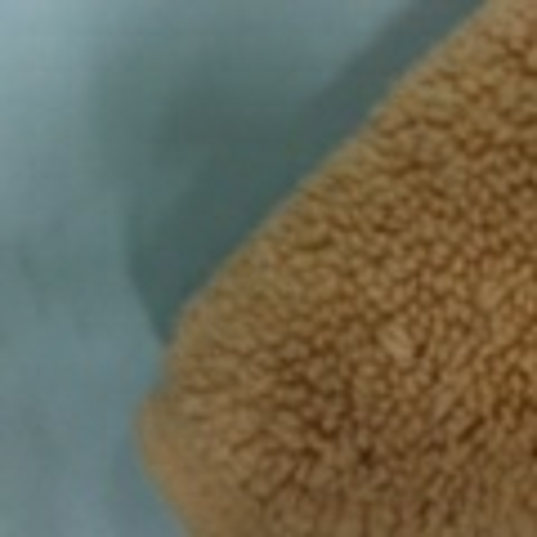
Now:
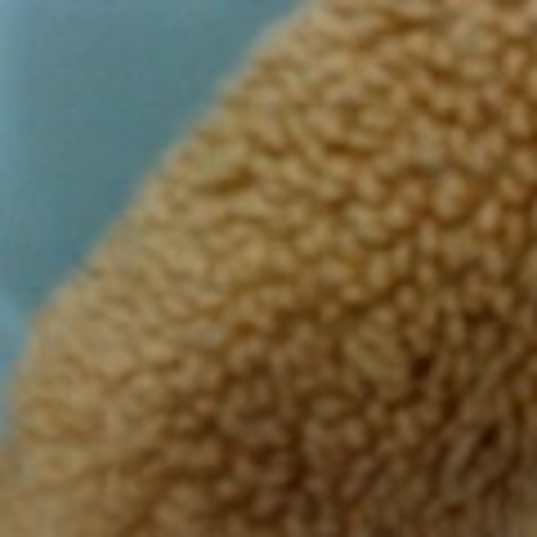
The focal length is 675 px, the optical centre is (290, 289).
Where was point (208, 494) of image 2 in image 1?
[297, 419]
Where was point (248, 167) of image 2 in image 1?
[329, 236]
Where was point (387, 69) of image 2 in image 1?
[406, 186]
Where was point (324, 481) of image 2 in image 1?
[364, 414]
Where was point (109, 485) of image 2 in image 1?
[239, 414]
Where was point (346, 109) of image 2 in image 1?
[383, 206]
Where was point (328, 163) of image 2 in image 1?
[373, 235]
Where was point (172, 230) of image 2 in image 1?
[279, 268]
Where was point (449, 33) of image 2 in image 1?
[440, 169]
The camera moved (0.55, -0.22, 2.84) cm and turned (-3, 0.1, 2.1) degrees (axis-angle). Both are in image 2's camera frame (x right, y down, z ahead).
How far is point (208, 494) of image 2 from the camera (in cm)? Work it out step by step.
Same point in image 1: (297, 419)
Lens distortion: small
Corrected for the turn = (297, 419) rotated by (3, -0.1, -2.1) degrees = (300, 382)
Disparity in y = 382 − 494 = -112 px
Pixels from centre = 382 − 289 = 93 px
Depth = (focal length × move down − pixels from centre × move ahead) ÷ disparity = (675 × (-0.22) − 93 × 2.84) ÷ (-112) = (-148.5 − 264.12) ÷ (-112) = -412.62 ÷ (-112) = 3.7 cm
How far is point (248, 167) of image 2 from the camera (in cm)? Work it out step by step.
Same point in image 1: (329, 236)
Lens distortion: small
Corrected for the turn = (329, 236) rotated by (3, -0.1, -2.1) degrees = (325, 199)
Disparity in x = 325 − 248 = 77 px
Pixels from centre = 325 − 290 = 35 px
Depth = (focal length × move right − pixels from centre × move ahead) ÷ disparity = (675 × 0.55 − 35 × 2.84) ÷ 77 = (371.25 − 99.4) ÷ 77 = 271.85 ÷ 77 = 3.5 cm
